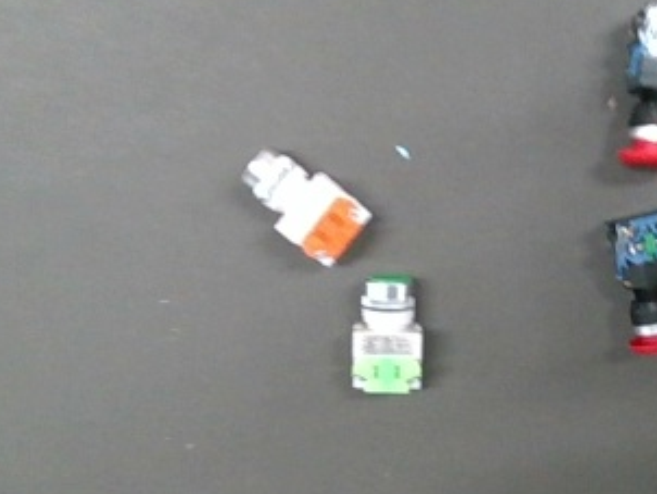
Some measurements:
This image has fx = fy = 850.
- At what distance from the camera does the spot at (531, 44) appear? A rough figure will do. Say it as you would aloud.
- forty-six centimetres
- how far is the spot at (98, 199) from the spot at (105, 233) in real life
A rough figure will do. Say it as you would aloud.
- two centimetres
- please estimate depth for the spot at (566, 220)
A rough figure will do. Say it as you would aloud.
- forty-seven centimetres
